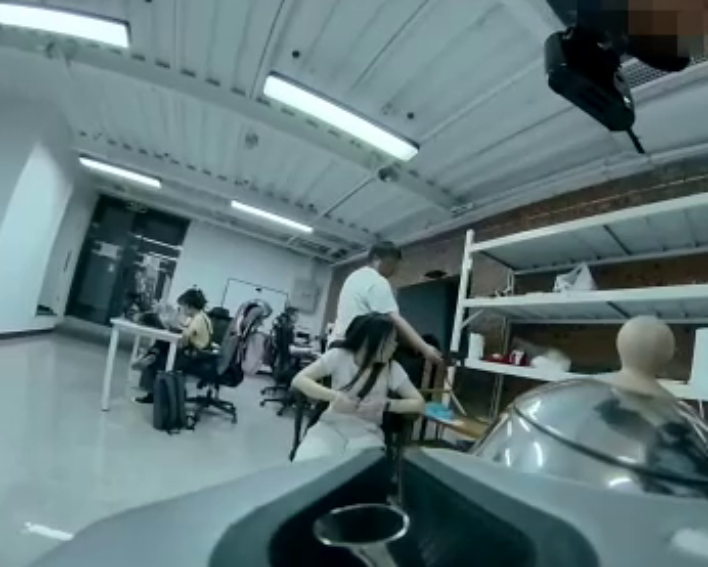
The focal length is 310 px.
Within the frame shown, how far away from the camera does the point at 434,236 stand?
3573 mm

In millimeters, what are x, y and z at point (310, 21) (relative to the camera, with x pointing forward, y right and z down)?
(1619, -309, -1624)

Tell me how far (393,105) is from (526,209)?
1.427 meters

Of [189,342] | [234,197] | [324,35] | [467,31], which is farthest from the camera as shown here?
[234,197]

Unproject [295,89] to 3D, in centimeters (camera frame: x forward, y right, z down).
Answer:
(177.5, -38.3, -121.3)

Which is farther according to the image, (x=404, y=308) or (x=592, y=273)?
(x=404, y=308)

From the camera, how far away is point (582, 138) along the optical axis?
6.175 feet

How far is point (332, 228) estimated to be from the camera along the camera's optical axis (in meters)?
4.703

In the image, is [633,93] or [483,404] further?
[483,404]

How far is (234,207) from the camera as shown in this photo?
4451 mm

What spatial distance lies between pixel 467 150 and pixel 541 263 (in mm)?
1179

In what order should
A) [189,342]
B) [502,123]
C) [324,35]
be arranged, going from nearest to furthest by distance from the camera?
1. [324,35]
2. [502,123]
3. [189,342]

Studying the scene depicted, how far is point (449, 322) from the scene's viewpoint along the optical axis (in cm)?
249.0

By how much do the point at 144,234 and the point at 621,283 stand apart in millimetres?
6013

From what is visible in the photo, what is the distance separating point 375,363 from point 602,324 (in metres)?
1.495

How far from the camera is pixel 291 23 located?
64.97 inches

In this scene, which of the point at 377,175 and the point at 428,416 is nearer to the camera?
the point at 428,416

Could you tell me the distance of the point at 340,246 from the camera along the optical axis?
498.4 centimetres

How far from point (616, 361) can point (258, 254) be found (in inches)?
185.82

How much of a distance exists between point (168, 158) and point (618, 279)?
16.111ft

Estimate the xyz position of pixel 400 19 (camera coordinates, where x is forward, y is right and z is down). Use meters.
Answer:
(1.489, 0.227, -1.541)

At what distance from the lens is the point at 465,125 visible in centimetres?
220.8

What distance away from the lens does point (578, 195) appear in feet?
6.533
